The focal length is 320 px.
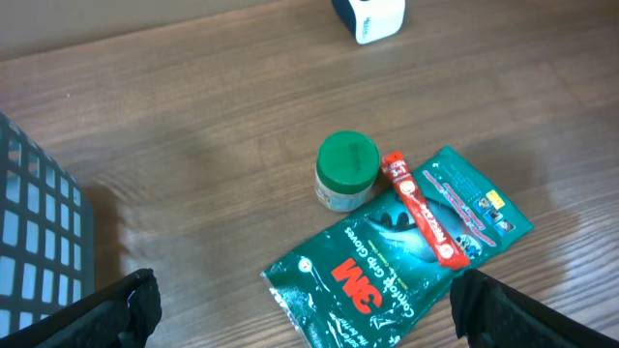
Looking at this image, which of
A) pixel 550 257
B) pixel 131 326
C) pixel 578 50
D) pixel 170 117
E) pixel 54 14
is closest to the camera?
pixel 131 326

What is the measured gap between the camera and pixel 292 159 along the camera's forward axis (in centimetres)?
42.1

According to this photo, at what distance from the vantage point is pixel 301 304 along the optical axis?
325mm

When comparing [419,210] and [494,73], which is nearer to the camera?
[419,210]

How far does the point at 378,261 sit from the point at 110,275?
0.303m

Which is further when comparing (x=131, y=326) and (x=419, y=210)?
(x=419, y=210)

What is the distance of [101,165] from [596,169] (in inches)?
26.11

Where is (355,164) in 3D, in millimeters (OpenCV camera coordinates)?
(46, -10, 323)

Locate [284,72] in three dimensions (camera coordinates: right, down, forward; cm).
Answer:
(-4.0, -16.0, 49.2)

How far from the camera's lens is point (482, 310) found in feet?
0.278

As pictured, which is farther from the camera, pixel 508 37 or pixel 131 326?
pixel 508 37

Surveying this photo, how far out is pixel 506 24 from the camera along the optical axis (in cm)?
54.4

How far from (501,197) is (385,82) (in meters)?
0.231

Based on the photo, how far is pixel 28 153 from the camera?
27.9cm

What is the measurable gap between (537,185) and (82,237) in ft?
1.793

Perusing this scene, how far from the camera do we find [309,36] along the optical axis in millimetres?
530

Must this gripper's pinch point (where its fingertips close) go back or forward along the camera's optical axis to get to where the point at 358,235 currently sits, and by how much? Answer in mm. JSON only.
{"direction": "forward", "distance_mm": 265}

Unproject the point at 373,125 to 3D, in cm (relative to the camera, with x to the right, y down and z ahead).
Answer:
(9.0, -7.1, 44.7)

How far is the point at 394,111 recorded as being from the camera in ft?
1.502

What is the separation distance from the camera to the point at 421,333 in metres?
0.327

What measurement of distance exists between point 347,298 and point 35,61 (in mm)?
604

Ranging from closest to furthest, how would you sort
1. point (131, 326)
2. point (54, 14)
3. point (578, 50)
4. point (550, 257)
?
point (131, 326), point (550, 257), point (54, 14), point (578, 50)

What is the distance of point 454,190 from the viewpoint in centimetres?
38.5

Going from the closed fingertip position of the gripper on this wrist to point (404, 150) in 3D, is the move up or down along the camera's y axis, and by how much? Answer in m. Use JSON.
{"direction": "up", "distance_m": 0.067}

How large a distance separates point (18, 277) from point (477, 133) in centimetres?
51.7

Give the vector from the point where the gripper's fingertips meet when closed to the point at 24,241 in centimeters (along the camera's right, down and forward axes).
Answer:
(-22.6, 1.9, 15.2)

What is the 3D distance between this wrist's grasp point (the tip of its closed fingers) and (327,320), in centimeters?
24.9
